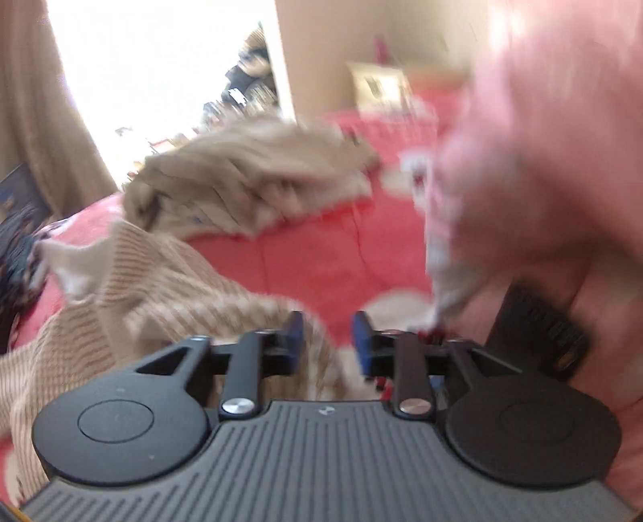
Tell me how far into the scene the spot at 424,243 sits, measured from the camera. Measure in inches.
~16.7 in.
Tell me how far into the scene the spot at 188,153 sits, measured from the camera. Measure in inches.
~18.7 in.
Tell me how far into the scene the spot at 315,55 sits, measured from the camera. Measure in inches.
~63.0 in.
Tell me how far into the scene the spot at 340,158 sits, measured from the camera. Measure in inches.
~23.3 in.
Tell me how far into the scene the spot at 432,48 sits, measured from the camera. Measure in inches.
~52.4 in.
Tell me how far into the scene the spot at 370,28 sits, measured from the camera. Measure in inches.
~60.5 in.
